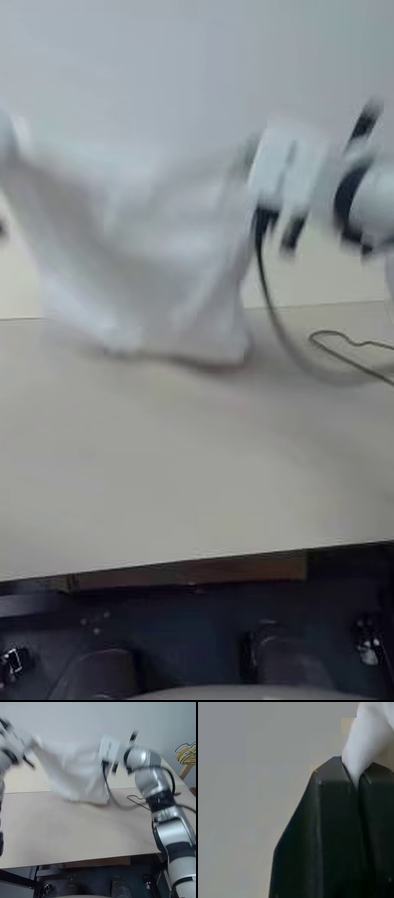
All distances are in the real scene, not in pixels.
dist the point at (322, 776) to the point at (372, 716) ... 1.7 centimeters
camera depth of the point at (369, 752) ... 8.0 centimeters
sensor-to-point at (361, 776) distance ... 8.0 centimeters
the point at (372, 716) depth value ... 8.0 centimeters
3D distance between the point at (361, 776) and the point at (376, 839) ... 1.8 centimeters
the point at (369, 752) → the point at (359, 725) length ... 0.6 centimeters
